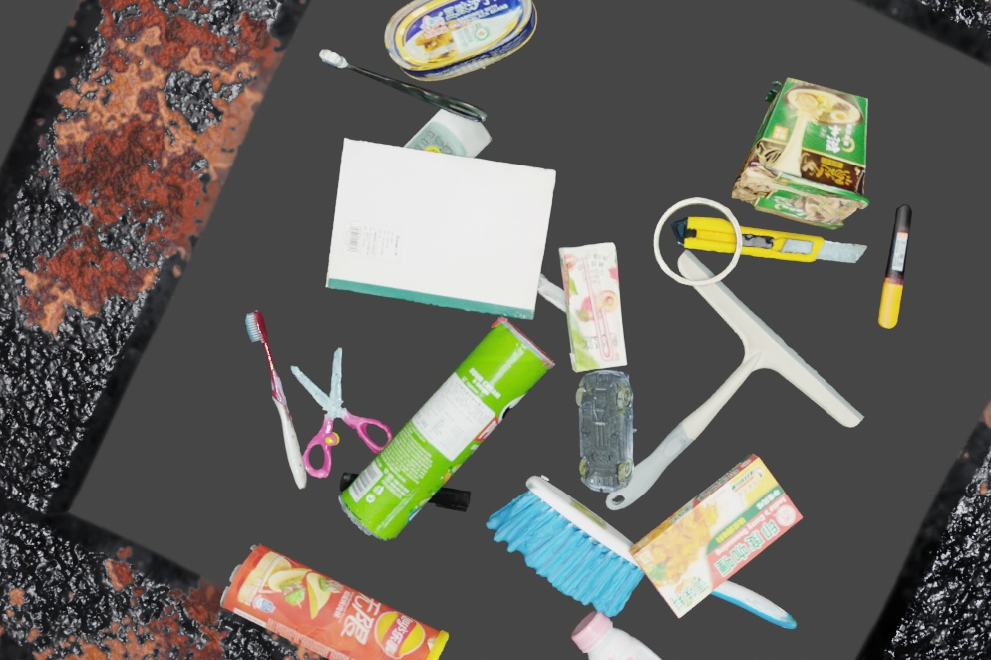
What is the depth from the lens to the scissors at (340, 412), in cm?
92.9
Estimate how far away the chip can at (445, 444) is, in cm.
88.6
